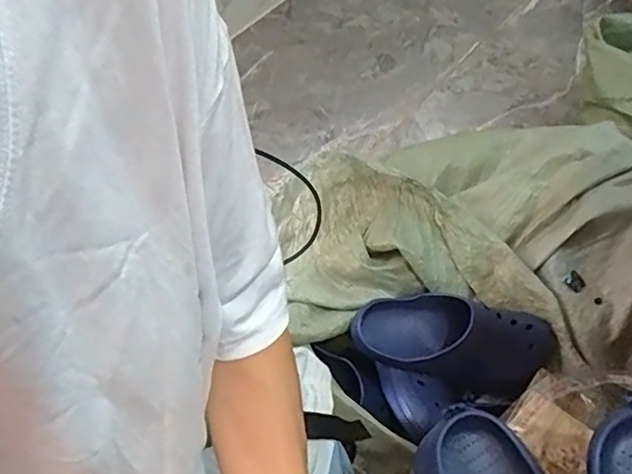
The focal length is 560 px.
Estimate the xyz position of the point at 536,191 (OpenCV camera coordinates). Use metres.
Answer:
(0.388, -0.081, 0.984)

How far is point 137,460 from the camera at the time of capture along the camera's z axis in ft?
1.023

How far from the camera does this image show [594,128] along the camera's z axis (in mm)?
1003

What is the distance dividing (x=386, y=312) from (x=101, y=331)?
2.200 feet

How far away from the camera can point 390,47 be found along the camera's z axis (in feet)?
6.116

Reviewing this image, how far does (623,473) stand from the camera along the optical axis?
341mm

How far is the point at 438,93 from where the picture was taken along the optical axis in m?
1.695

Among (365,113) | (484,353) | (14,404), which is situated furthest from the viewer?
(365,113)

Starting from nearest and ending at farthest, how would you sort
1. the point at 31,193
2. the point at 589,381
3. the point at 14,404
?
the point at 31,193 < the point at 14,404 < the point at 589,381

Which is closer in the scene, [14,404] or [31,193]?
[31,193]

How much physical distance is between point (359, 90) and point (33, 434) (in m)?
1.653

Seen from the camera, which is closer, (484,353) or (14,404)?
(14,404)

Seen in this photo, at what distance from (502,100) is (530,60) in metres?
0.239

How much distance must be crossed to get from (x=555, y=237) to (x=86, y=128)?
2.910 feet

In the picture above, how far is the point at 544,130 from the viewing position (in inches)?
41.32

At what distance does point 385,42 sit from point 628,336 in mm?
1322

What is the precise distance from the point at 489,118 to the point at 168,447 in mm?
1496

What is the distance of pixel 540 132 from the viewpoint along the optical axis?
3.456 feet

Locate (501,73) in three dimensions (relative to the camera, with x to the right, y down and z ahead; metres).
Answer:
(0.582, -0.512, 1.754)

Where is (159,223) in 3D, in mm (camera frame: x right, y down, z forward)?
(-72, -6, 261)

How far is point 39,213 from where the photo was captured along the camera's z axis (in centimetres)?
21.2

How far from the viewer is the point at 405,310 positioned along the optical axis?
2.907 feet

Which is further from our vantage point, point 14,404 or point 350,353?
point 350,353
